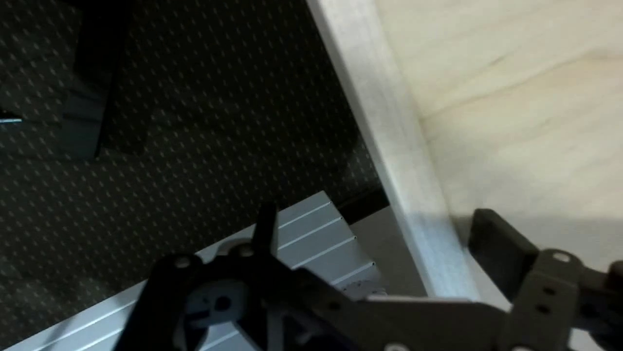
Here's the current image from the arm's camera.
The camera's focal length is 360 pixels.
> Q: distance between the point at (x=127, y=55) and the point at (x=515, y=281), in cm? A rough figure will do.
77 centimetres
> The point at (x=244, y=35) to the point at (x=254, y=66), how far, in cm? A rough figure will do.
6 centimetres
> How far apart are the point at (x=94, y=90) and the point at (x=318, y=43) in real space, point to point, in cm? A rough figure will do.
46 centimetres
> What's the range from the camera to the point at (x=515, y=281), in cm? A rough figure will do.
13 centimetres
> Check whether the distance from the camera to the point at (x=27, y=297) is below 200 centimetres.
yes
